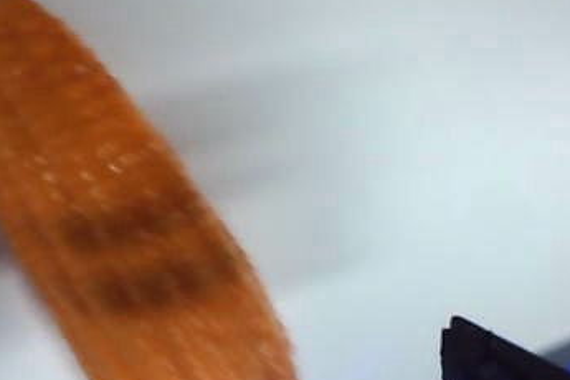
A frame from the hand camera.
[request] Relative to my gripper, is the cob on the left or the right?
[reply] left
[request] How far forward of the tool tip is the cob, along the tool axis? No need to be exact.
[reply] 3 centimeters
